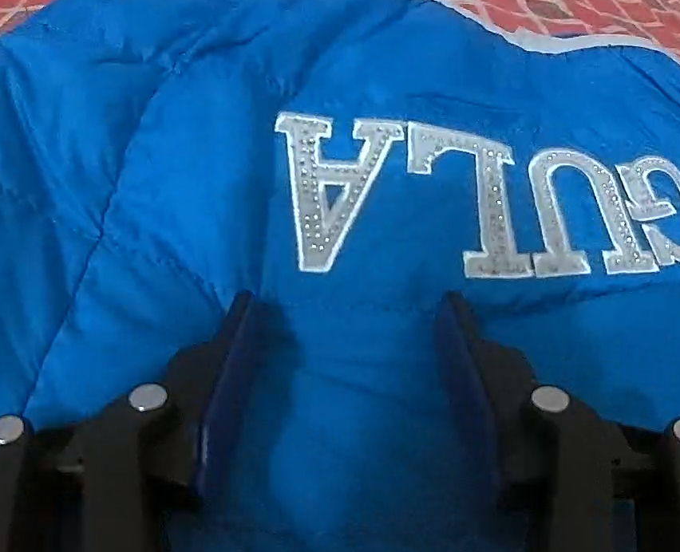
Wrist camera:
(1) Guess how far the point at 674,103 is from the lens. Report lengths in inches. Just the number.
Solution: 7.2
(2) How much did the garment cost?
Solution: Can't tell from the photo.
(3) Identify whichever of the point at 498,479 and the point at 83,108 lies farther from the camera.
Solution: point at 83,108
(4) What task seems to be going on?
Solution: The gripper seems to be handling a piece of clothing, perhaps to fold or move it.
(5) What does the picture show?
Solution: A black two-fingered gripper is open over a blue quilted garment with silvery, white-edged letters that appear upside down, lying on a red patterned surface.
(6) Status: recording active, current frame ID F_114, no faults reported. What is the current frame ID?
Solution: F_114
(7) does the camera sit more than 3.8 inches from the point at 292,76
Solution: yes
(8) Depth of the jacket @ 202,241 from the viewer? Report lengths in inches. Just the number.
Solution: 4.7
